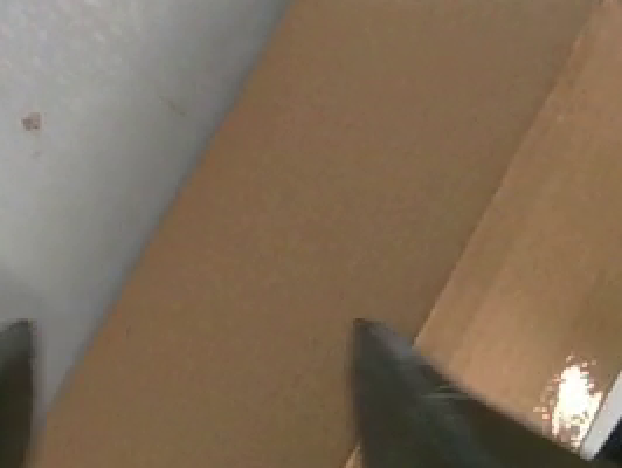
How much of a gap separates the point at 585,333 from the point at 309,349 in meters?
0.047

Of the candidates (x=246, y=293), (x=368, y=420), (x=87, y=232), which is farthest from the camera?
(x=87, y=232)

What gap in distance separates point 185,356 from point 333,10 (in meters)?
0.084

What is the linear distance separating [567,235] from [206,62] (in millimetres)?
98

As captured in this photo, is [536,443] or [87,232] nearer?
[536,443]

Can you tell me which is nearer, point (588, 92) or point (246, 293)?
point (588, 92)

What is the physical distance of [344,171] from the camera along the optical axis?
175mm

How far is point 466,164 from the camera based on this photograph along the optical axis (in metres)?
0.153

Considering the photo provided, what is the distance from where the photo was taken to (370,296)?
0.509 feet

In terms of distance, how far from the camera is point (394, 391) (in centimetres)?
12.3

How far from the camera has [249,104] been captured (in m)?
0.213

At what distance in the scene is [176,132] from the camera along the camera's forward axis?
0.699ft

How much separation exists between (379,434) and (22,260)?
0.335 ft

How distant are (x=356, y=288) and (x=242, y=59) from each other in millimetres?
83

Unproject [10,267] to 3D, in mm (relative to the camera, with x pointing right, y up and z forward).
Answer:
(-67, -8, 196)

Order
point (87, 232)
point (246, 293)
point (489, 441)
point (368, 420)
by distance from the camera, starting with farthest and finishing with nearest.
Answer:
point (87, 232), point (246, 293), point (368, 420), point (489, 441)

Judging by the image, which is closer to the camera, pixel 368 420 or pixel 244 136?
pixel 368 420

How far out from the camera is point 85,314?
20.9 cm

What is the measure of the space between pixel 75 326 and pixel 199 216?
40 mm

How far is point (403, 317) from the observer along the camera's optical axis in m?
0.148

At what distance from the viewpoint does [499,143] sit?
15.0cm

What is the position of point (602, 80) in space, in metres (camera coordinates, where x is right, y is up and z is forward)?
(0.046, 0.024, 0.152)

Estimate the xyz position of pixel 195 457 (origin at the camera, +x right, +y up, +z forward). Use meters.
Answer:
(-0.021, -0.041, 0.167)
